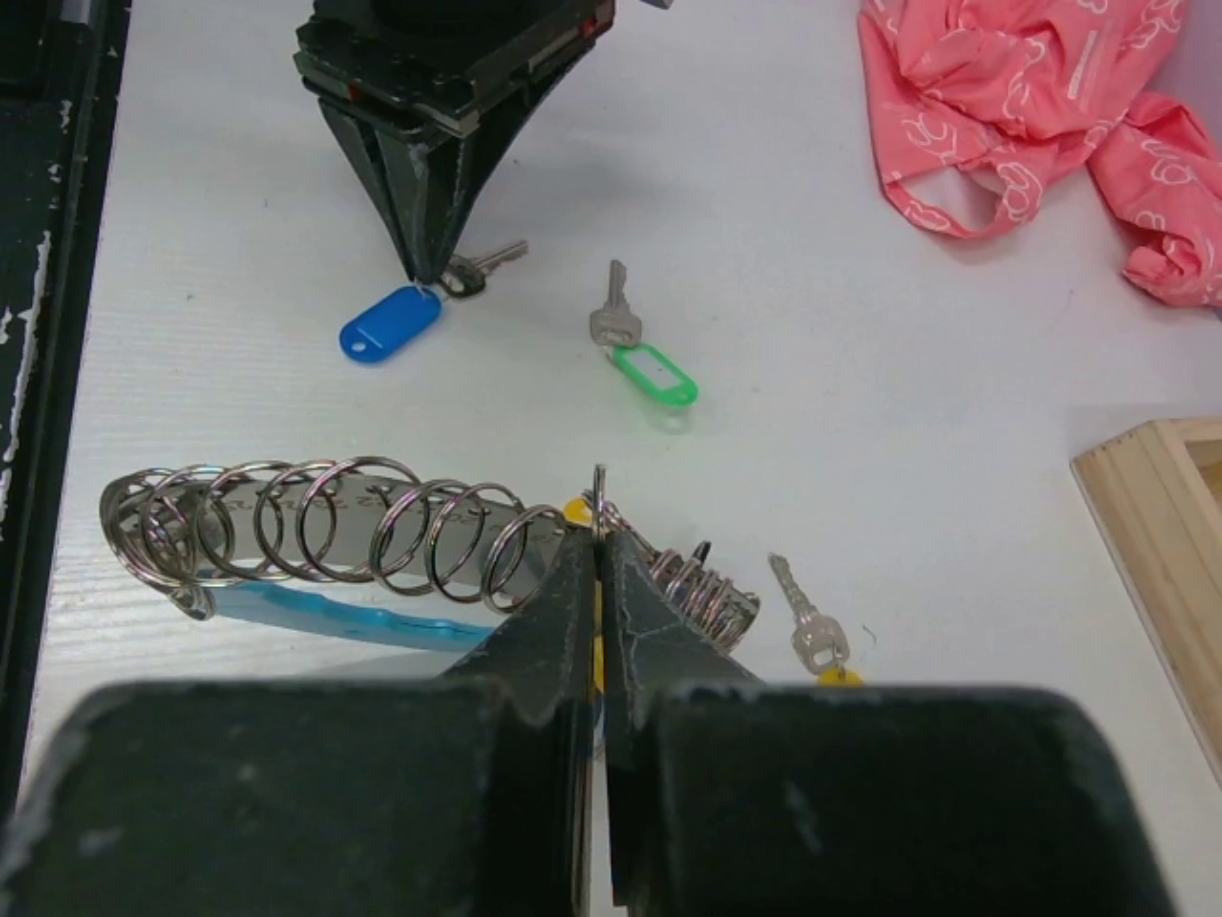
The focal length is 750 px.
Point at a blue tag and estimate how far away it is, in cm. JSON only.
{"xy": [409, 310], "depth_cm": 31.2}
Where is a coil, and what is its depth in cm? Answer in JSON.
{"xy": [197, 530], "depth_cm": 13.6}
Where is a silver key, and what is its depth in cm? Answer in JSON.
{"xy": [613, 323], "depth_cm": 34.9}
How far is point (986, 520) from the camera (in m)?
0.377
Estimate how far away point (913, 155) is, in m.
0.483
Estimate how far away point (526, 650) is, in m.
0.086
